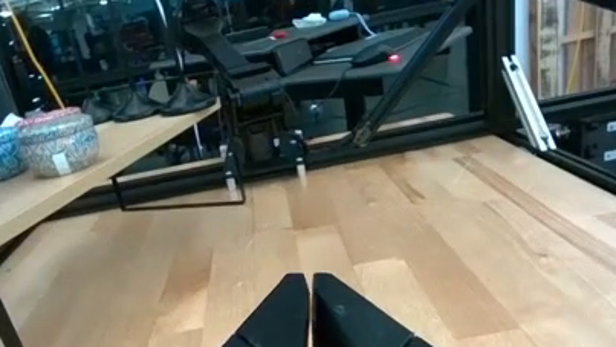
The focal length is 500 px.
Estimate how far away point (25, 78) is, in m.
3.071
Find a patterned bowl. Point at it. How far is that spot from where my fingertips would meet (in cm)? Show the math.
Where the fingertips would meet: pixel (305, 295), depth ≈ 11.0 cm
Patterned bowl: pixel (60, 141), depth ≈ 39.2 cm
Ahead = object depth - fingertip depth = 39.2 - 11.0 = 28.2 cm
Right of the fingertips ≈ -16.8 cm
Down from the fingertips ≈ -7.2 cm
Distance = sqrt(ahead^2 + right^2 + down^2) = sqrt(28.2^2 + (-16.8)^2 + (-7.2)^2) = 33.6 cm
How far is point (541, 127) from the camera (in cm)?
65.6
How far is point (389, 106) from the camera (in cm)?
72.0
